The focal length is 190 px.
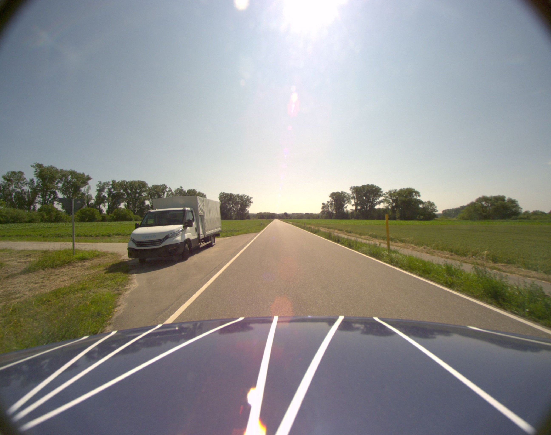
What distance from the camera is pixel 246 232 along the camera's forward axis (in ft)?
68.9

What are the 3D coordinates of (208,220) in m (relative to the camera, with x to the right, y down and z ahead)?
(-3.81, 0.04, 10.82)

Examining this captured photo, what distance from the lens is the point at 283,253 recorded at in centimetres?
901

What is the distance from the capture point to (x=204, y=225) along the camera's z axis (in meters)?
10.1

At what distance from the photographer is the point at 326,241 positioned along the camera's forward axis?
46.6 ft

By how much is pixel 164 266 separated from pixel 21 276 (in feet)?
14.2

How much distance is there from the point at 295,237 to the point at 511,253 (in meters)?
12.3

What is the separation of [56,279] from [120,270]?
5.95ft

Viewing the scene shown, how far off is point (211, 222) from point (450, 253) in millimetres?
13422

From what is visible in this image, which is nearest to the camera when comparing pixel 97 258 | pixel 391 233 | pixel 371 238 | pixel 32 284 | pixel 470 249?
pixel 32 284

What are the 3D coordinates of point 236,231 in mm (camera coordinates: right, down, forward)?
(-5057, 1426, 24083)

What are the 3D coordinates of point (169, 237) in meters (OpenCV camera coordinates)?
(-3.97, 0.66, 7.15)

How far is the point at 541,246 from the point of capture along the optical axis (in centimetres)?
1284

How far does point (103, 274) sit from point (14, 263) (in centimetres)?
590

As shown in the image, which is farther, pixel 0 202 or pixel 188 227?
pixel 0 202

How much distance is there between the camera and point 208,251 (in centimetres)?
1049

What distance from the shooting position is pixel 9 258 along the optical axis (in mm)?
10209

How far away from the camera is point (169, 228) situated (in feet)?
25.0

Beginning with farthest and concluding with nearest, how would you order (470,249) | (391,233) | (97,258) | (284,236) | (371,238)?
(391,233)
(371,238)
(284,236)
(470,249)
(97,258)

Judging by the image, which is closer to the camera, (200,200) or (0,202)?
(200,200)

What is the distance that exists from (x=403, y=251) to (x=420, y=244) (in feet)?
9.51

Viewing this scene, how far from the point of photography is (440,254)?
401 inches

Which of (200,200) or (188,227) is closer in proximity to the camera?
(188,227)
